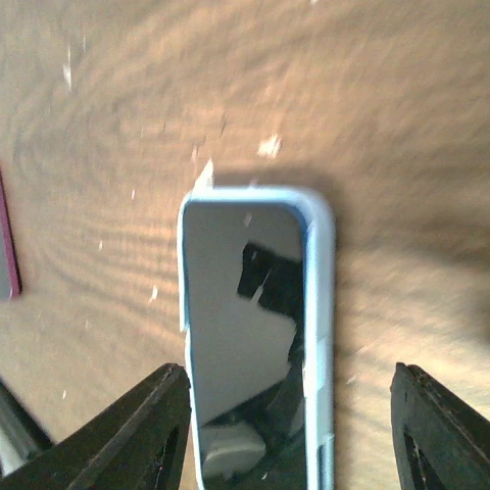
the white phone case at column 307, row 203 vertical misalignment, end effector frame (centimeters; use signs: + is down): -3.0
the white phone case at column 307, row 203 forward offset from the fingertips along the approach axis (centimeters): 4.9
